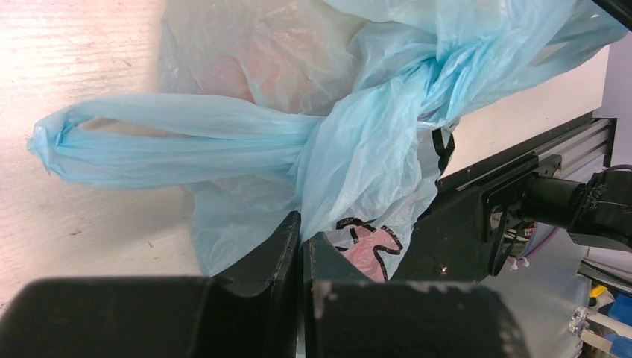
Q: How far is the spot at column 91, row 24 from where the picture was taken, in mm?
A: 164
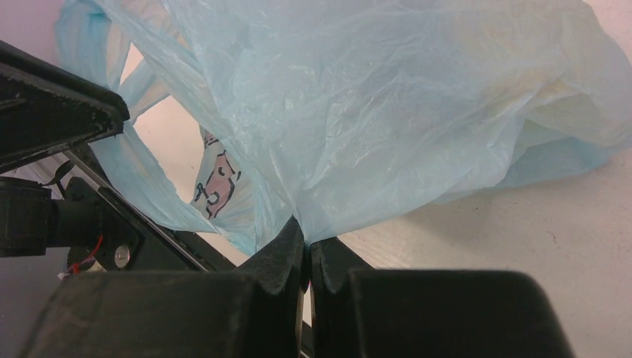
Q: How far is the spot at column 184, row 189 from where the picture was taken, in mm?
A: 405
